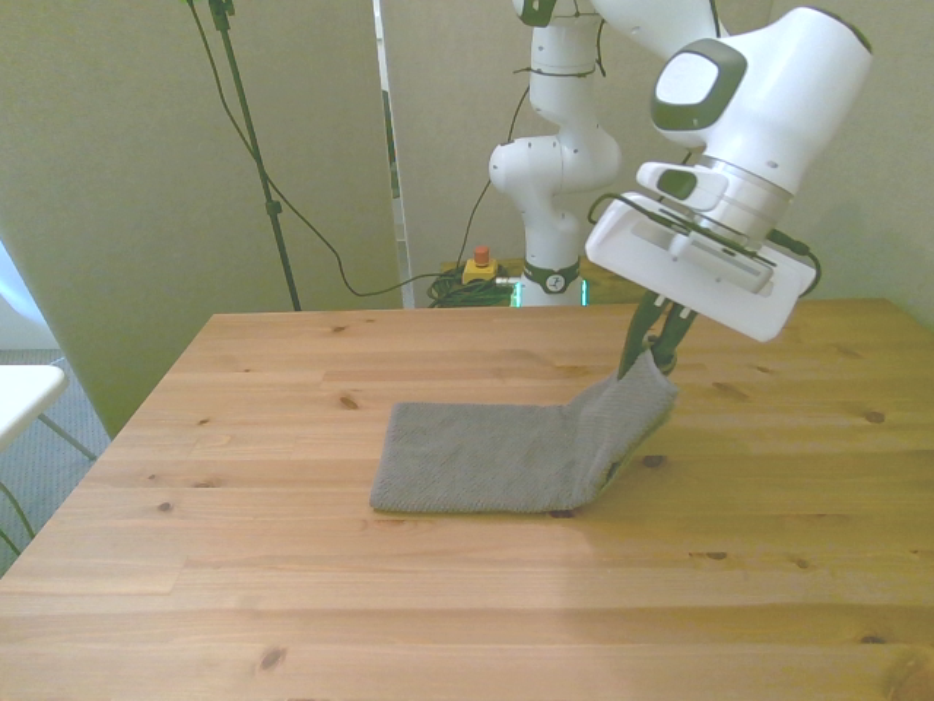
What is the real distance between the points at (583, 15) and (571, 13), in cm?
1.8
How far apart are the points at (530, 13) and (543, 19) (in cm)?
2.3
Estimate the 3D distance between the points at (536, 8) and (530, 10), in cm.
1.0
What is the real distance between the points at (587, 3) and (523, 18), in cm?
9.1
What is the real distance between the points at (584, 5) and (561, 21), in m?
0.041
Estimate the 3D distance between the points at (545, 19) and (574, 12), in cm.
4.2
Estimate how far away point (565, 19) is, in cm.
82.5
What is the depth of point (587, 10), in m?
0.810
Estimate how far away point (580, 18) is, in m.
0.823
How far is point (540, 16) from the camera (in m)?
0.813
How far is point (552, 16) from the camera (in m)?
0.817
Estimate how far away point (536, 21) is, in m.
0.824
